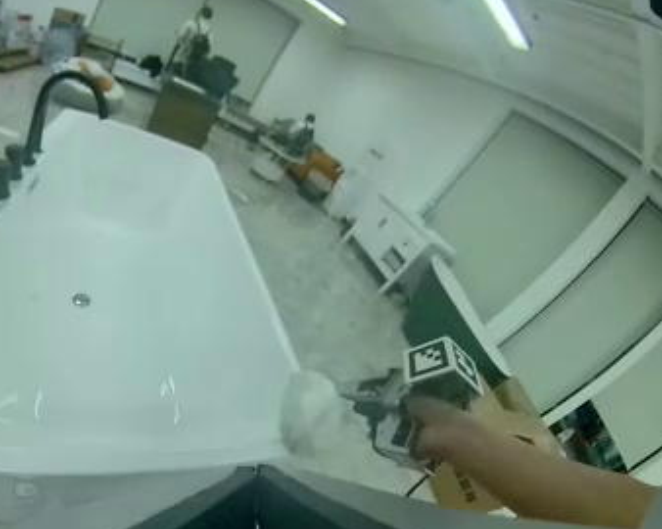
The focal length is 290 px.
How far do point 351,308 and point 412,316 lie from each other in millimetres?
685

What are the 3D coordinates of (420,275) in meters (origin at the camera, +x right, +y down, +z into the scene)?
(0.983, 0.104, 3.375)

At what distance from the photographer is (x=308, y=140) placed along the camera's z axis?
16.787 feet

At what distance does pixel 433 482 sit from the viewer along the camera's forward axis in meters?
1.429

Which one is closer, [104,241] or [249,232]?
[104,241]

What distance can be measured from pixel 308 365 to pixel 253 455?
1194 millimetres

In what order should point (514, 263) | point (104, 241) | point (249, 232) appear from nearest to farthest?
point (104, 241) → point (249, 232) → point (514, 263)

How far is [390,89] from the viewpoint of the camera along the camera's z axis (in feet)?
15.343

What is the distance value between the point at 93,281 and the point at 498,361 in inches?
113.36

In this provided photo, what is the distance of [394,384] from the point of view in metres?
0.374

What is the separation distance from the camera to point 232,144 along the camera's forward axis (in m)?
4.593

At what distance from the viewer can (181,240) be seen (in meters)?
1.232

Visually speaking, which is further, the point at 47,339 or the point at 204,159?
the point at 204,159

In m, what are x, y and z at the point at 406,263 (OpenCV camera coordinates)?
(0.785, -0.018, 3.204)

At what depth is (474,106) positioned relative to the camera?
3664 millimetres

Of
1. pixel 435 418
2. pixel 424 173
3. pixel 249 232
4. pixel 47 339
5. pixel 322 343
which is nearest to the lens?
pixel 435 418

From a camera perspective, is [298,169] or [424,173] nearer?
[424,173]

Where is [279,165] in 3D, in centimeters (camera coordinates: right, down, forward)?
(-65.9, -136.3, 402.0)

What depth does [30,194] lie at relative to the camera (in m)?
0.526

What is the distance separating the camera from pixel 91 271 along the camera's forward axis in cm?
92.6

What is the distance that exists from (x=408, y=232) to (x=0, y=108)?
163.55 inches

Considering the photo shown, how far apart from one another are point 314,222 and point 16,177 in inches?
131.58

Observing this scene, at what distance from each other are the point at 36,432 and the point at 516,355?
11.426 ft
